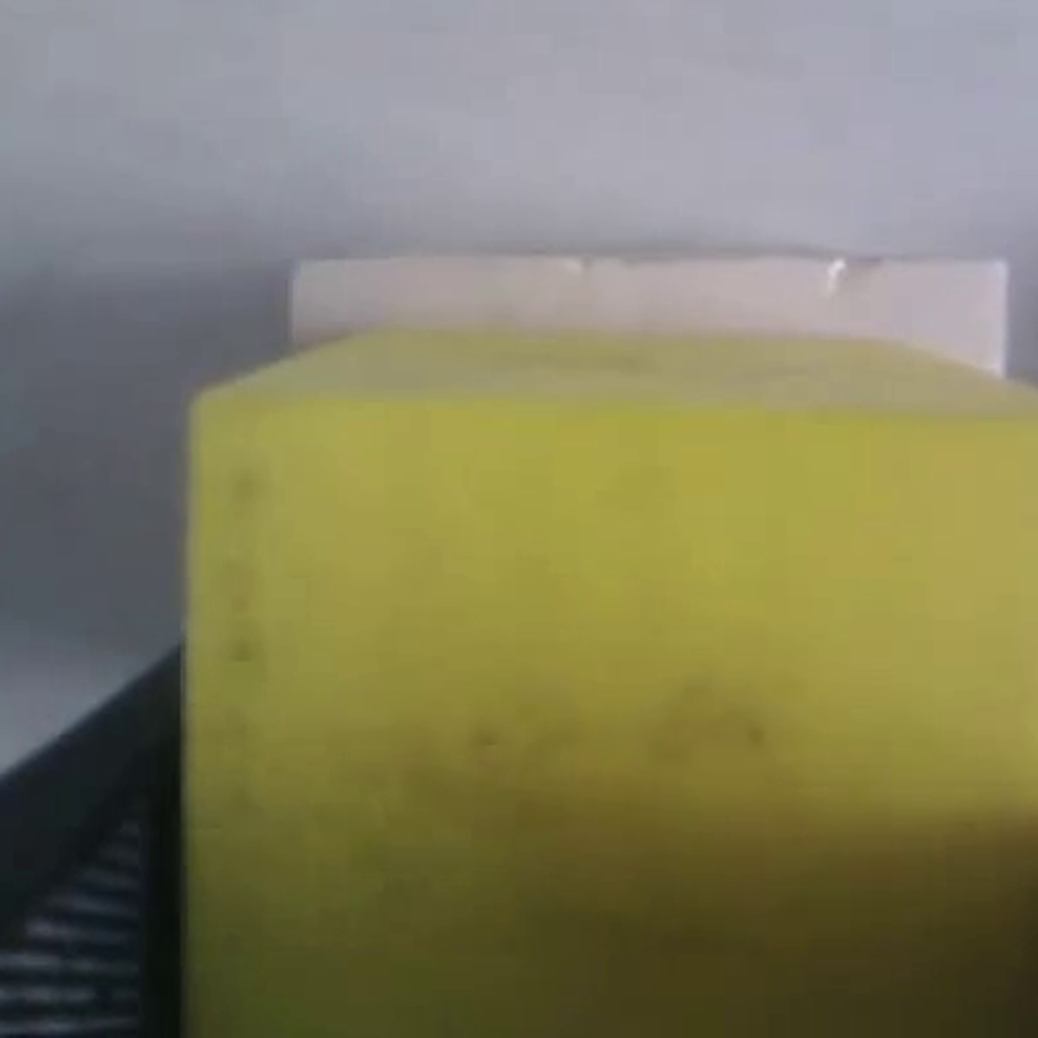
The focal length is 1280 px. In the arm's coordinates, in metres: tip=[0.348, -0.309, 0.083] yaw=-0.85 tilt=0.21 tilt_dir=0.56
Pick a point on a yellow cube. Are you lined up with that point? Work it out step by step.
Yellow cube: at (649, 683)
Spot straight below the gripper: (652, 696)
Offset right in the picture: about -0.002 m
Offset up in the picture: about 0.016 m
Picture right, in the arm's axes = (cos(yaw), sin(yaw)) = (cos(-0.85), sin(-0.85)) = (0.660, -0.751)
Picture up, in the arm's axes = (-sin(yaw), cos(yaw)) = (0.751, 0.660)
Move = offset right * picture right + offset up * picture up = -0.002 * (0.660, -0.751) + 0.016 * (0.751, 0.660) = (0.011, 0.012) m
Goal = tip + move = (0.348, -0.309) + (0.011, 0.012) = (0.359, -0.297) m
Distance to move = sqrt(0.011^2 + 0.012^2) = 0.016 m
Lined up (within 0.02 m)? 0.016 < 0.02, so yes
